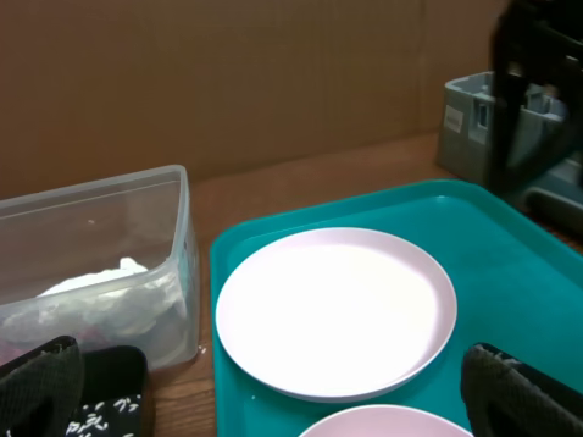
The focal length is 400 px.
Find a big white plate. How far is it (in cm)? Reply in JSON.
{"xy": [337, 304], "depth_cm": 33.2}
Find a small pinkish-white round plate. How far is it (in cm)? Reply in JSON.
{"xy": [379, 419], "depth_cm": 20.0}
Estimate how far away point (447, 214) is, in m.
0.423
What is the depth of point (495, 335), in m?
0.284
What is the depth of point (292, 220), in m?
0.448
